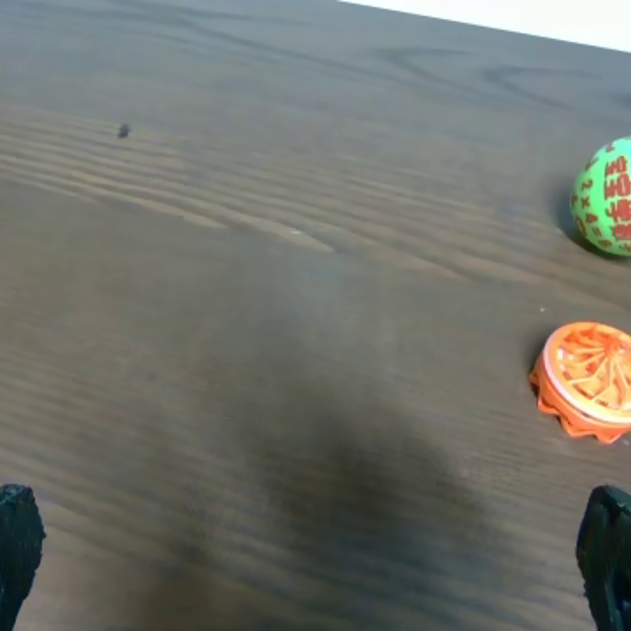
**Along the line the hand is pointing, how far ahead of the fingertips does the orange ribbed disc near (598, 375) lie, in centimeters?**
13.7 cm

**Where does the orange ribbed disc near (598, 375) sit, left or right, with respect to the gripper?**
right

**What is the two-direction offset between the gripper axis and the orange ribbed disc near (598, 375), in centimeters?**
right: 12.8 cm; down: 5.8 cm

